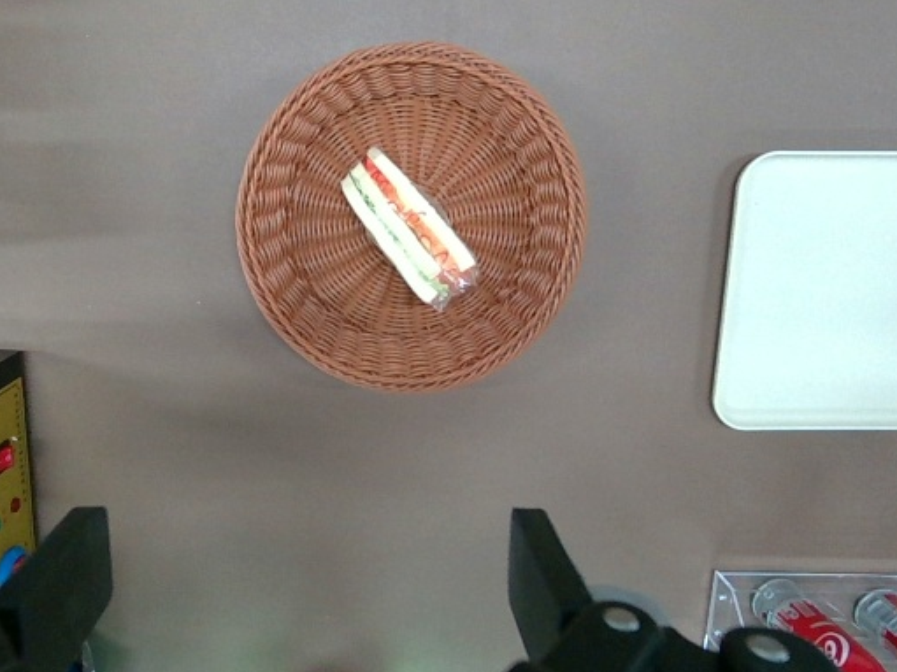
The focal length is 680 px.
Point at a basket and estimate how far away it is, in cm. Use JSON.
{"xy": [301, 292], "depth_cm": 61.8}
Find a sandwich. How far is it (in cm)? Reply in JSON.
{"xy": [409, 228], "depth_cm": 53.2}
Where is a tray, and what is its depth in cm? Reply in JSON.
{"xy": [827, 292], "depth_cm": 63.5}
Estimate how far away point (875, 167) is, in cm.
61.2
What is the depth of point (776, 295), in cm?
63.6
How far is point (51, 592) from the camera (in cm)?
12.1
